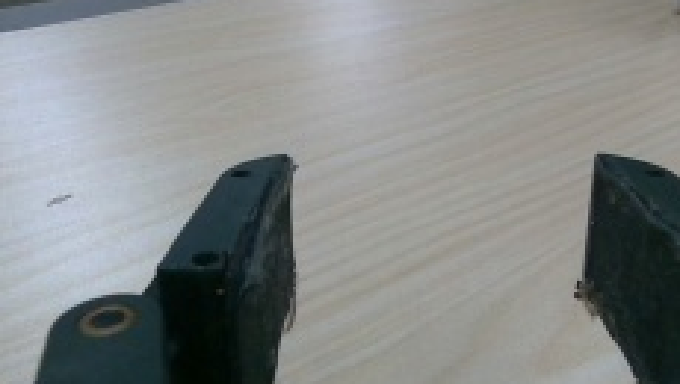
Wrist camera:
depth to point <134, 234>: 22.4 centimeters
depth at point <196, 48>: 36.1 centimeters
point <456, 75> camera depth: 32.3 centimeters
